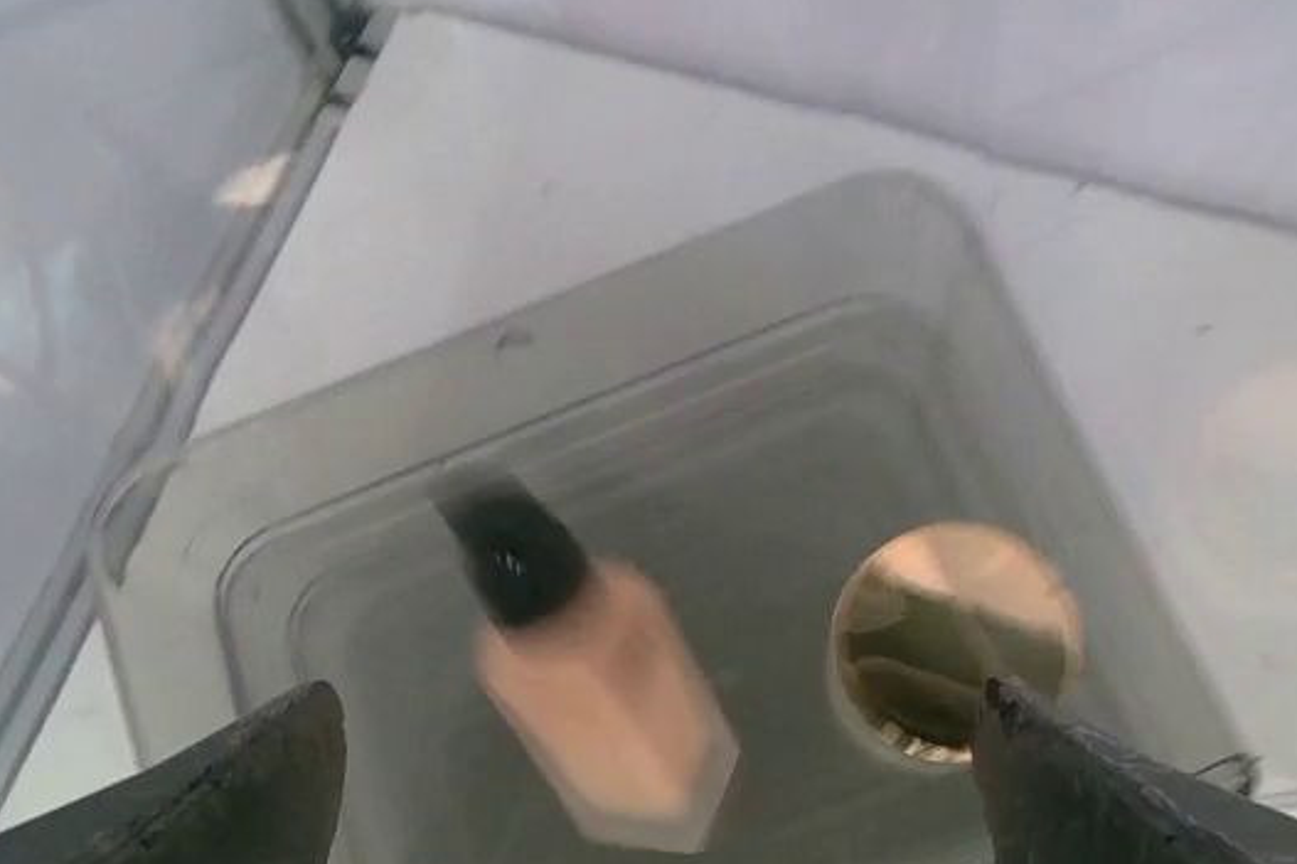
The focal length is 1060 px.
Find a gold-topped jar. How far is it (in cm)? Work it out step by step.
Location: (956, 641)
Edges: (848, 703), (1052, 566)
Span in the image = sqrt((1052 - 848)^2 + (703 - 566)^2) = 246 px
Actual span: about 5.9 cm
Distance = focal length * actual span / span in the image = 1060 * 5.9 / 246 = 25.4 cm
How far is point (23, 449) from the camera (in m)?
0.457
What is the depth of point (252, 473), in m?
0.286
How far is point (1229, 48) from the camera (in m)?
0.365
